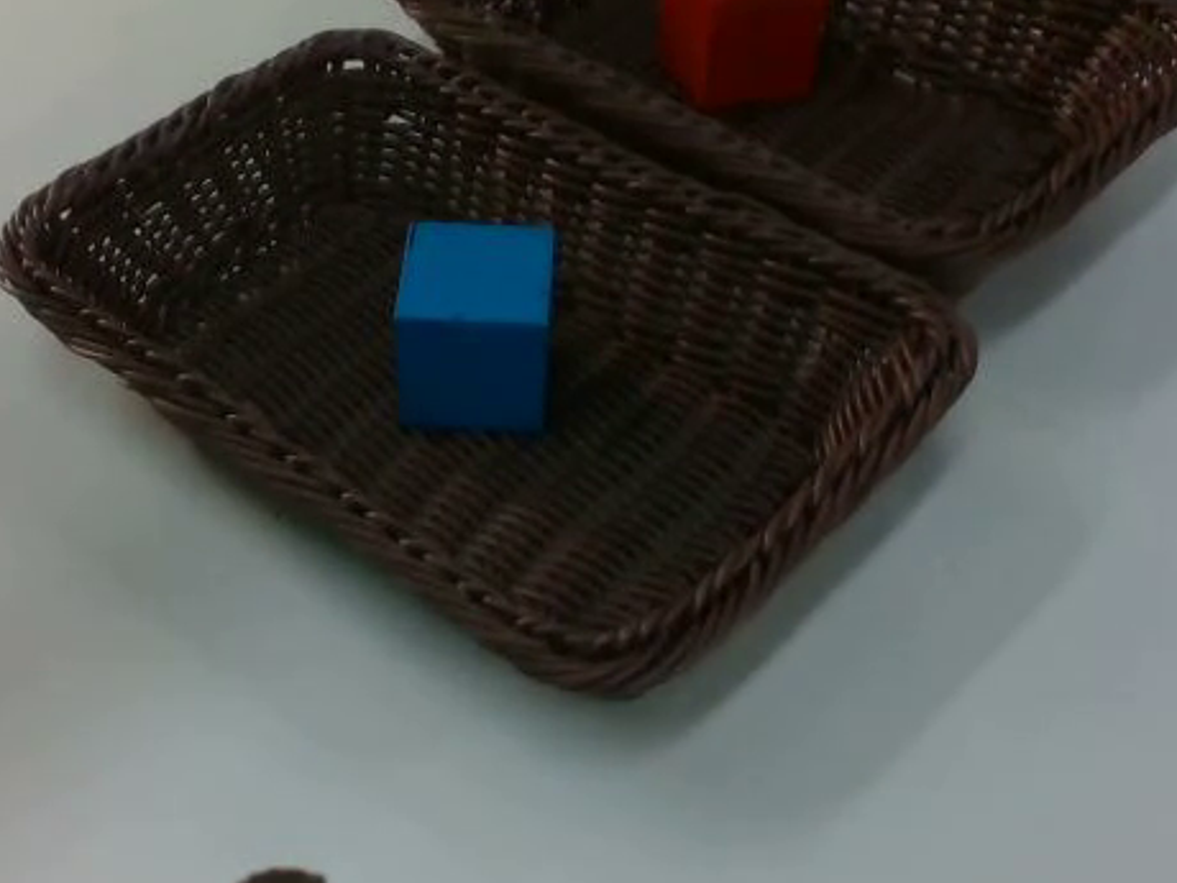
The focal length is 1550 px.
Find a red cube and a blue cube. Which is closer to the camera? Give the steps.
Red cube: pixel (743, 11), depth ≈ 60.5 cm
Blue cube: pixel (474, 323), depth ≈ 49.9 cm
Comparison: 49.9 < 60.5
Answer: blue cube
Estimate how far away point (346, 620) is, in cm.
50.0
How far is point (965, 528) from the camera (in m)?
0.515
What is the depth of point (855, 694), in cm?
47.3
